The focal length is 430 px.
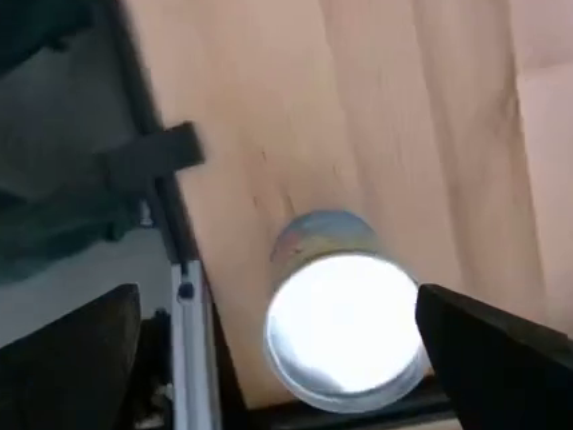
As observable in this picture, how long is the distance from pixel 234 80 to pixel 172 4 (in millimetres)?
52

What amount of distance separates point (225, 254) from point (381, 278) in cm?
12.0

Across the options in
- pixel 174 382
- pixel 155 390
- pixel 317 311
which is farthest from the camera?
pixel 155 390

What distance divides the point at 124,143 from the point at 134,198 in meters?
0.033

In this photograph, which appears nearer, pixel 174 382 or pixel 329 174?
pixel 174 382

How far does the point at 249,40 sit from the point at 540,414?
8.50 inches

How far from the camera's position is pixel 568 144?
0.822 feet

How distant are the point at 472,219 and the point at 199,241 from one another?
158 millimetres

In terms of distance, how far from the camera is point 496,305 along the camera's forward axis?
26.7 centimetres

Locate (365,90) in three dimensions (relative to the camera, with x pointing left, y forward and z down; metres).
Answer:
(-0.042, 0.242, -0.068)

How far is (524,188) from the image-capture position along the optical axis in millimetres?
254

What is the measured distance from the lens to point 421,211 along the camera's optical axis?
256 mm

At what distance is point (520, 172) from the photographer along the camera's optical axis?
253 mm

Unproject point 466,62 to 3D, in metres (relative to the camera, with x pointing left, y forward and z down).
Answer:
(-0.095, 0.241, -0.081)

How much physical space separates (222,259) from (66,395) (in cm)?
19.2

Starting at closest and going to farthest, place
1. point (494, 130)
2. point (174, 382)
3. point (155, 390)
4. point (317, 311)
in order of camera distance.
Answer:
1. point (317, 311)
2. point (174, 382)
3. point (494, 130)
4. point (155, 390)

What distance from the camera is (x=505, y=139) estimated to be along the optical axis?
249 millimetres

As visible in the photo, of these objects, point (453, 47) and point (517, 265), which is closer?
point (453, 47)

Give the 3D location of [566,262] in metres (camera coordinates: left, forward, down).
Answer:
(-0.160, 0.263, 0.028)

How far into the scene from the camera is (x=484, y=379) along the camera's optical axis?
0.280 feet

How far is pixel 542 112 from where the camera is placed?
0.247 metres

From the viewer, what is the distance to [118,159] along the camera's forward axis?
237 millimetres
